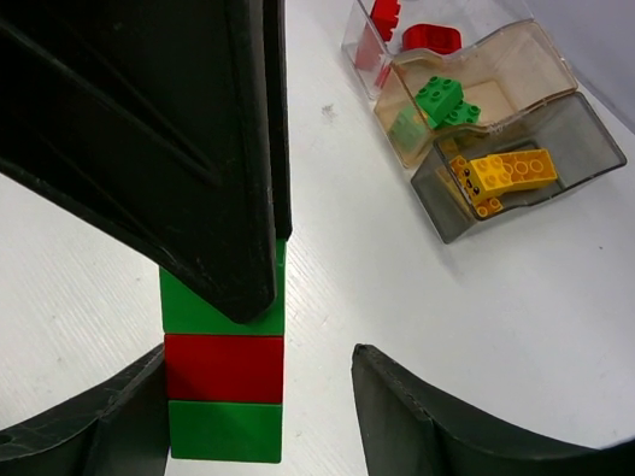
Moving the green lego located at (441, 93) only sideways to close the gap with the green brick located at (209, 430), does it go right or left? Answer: Left
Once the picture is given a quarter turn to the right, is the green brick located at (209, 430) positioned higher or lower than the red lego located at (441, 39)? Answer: Higher
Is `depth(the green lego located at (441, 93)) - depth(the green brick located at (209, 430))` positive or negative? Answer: Positive
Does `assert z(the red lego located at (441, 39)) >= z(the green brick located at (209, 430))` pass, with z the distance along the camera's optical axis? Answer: Yes
